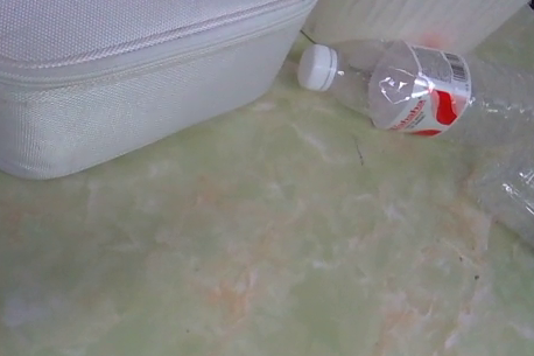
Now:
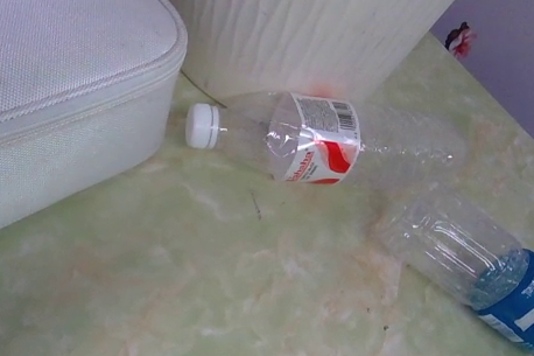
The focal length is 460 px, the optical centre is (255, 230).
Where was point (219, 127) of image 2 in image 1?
[337, 70]
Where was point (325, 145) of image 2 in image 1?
[438, 94]
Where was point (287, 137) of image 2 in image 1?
[401, 84]
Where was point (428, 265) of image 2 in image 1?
[521, 221]
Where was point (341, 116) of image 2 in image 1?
[453, 67]
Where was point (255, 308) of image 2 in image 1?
[360, 247]
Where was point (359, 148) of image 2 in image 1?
[468, 101]
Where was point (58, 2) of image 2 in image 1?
out of view
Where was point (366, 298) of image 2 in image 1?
[459, 248]
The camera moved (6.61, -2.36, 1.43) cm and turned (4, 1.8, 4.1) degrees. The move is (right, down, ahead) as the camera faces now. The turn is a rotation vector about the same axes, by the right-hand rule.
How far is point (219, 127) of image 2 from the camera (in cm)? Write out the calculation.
In image 1: (337, 70)
Lens distortion: small
Corrected for the turn = (337, 70) rotated by (-4, -1.8, -4.1) degrees = (310, 101)
Shift in x = 310 - 219 = 91 px
Pixels from centre = 310 - 255 = 55 px
Depth = (focal length * move right - pixels from centre * move ahead) / shift = (460 * 6.61 - 55 * 1.43) / 91 = (3040.6 - 78.65) / 91 = 2961.95 / 91 = 32.5 cm
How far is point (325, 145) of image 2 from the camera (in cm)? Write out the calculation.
In image 1: (438, 94)
Lens distortion: small
Corrected for the turn = (438, 94) rotated by (-4, -1.8, -4.1) degrees = (410, 118)
Shift in x = 410 - 325 = 85 px
Pixels from centre = 410 - 255 = 155 px
Depth = (focal length * move right - pixels from centre * move ahead) / shift = (460 * 6.61 - 155 * 1.43) / 85 = (3040.6 - 221.65) / 85 = 2818.95 / 85 = 33.2 cm
